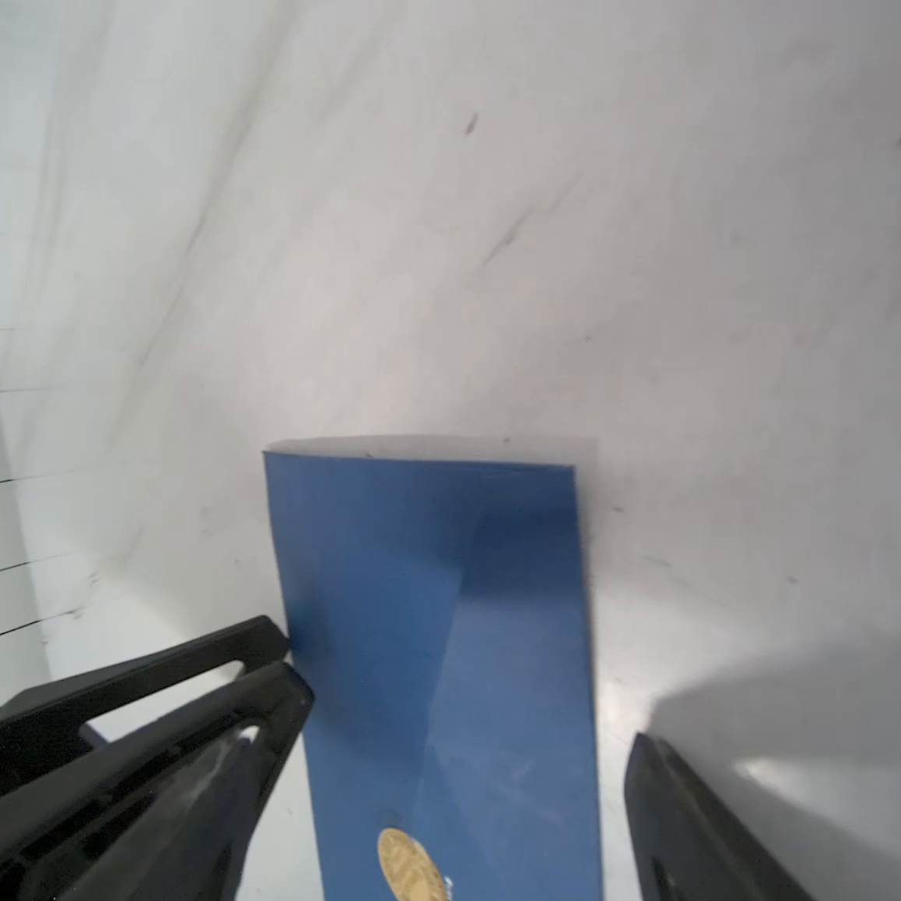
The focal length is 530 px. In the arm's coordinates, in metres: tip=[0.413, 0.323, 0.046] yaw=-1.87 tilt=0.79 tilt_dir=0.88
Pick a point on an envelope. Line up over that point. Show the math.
Envelope: at (432, 577)
Going straight down, the gripper lands at: (530, 699)
Error right in the image ≈ -0.028 m
Error up in the image ≈ 0.020 m
Image right, in the arm's axes = (cos(yaw), sin(yaw)) = (cos(-1.87), sin(-1.87)) = (-0.295, -0.956)
Image up, in the arm's axes = (-sin(yaw), cos(yaw)) = (0.956, -0.295)
Move = error right × image right + error up × image up = -0.028 × (-0.295, -0.956) + 0.020 × (0.956, -0.295) = (0.027, 0.021) m
Goal = tip + move = (0.413, 0.323) + (0.027, 0.021) = (0.440, 0.344) m
Distance to move = √(0.027² + 0.021²) = 0.034 m
Lined up to begin with (within 0.02 m)? 0.034 ≥ 0.02, so no
